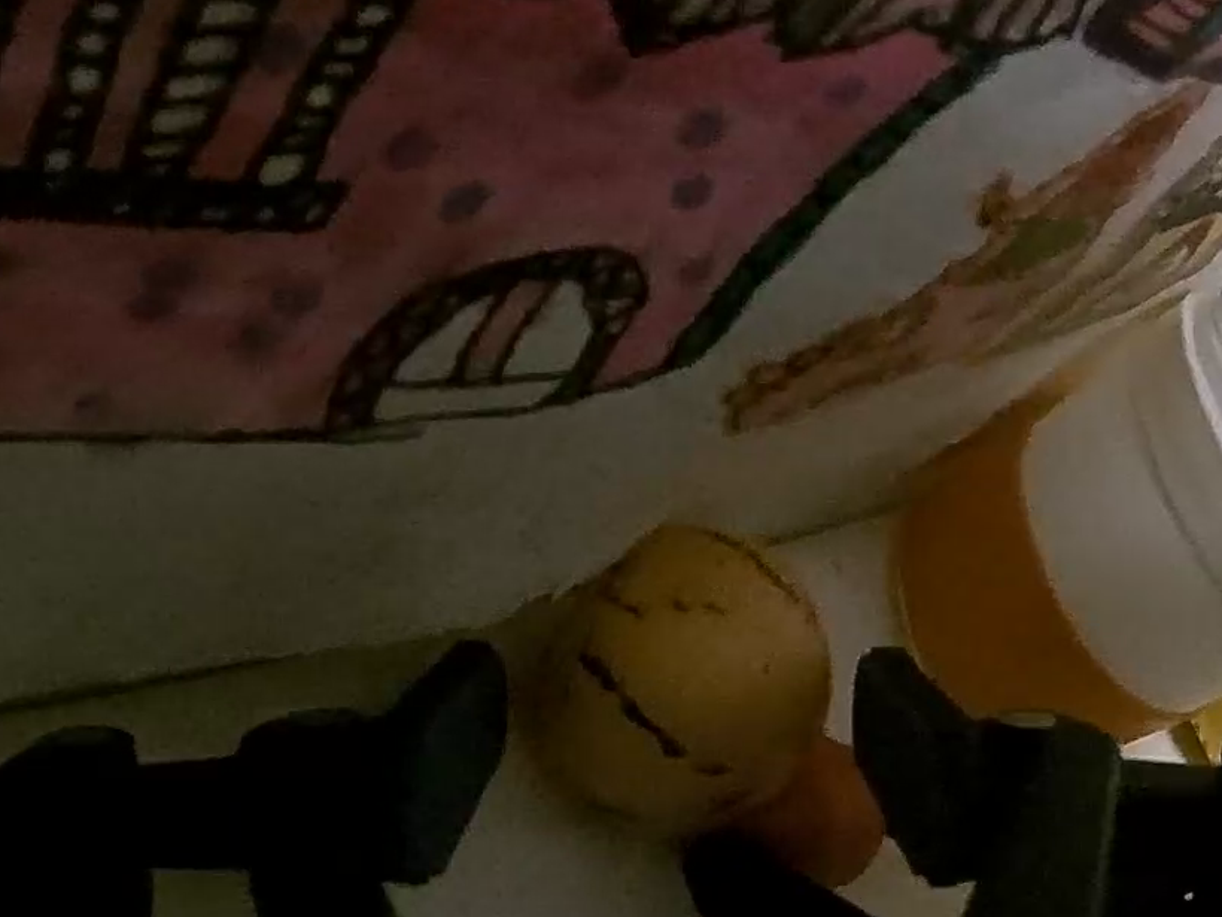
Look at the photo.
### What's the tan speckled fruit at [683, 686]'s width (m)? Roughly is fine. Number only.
0.04

